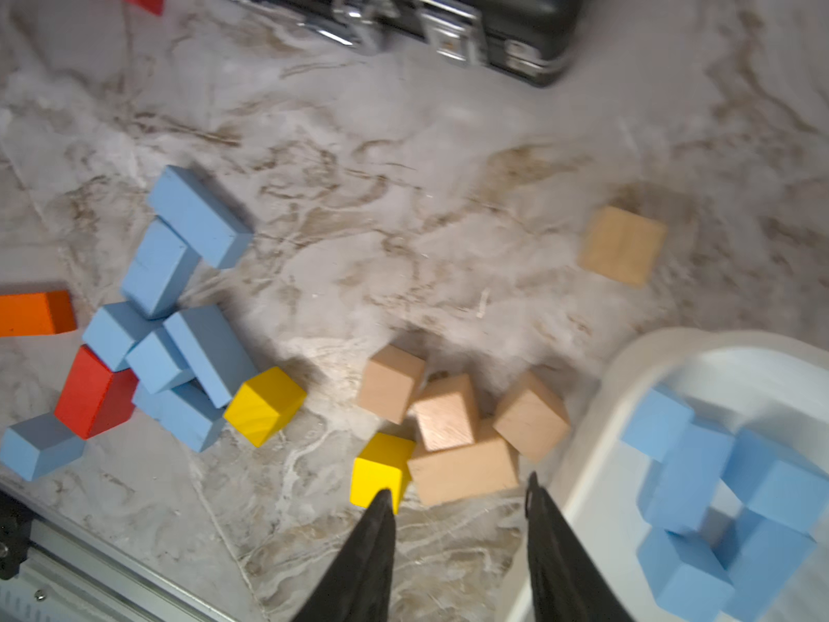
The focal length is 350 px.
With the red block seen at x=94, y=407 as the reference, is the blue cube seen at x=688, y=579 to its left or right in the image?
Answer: right
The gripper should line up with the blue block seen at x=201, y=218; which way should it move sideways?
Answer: left
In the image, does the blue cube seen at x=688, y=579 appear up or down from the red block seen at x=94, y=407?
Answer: down
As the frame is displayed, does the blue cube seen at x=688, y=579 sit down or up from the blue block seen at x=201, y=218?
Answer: down
